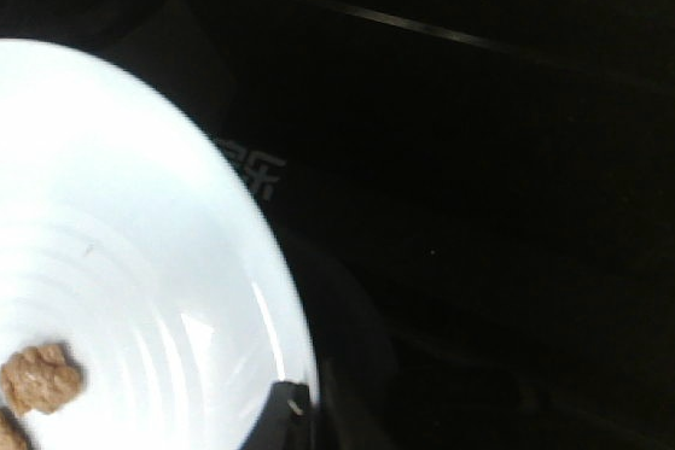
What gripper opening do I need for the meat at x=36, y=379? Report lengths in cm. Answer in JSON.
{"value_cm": 1.7}

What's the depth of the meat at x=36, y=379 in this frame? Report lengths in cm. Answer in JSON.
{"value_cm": 14.3}

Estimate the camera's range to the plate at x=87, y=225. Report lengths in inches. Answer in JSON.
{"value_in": 5.7}

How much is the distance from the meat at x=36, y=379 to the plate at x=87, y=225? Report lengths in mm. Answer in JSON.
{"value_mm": 39}

